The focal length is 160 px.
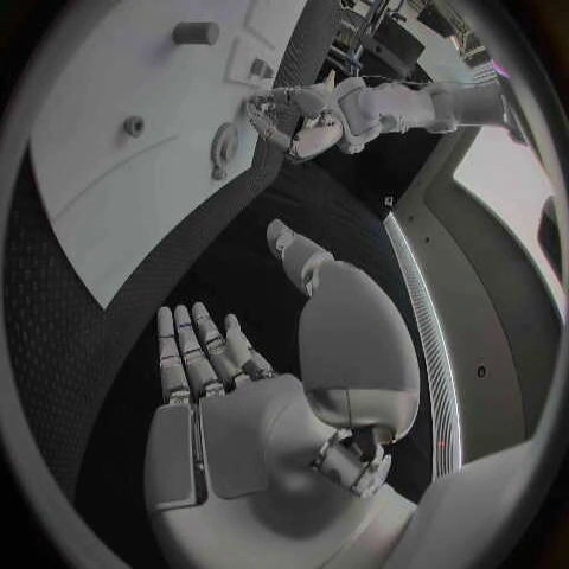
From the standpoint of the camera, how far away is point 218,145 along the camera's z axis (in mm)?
191
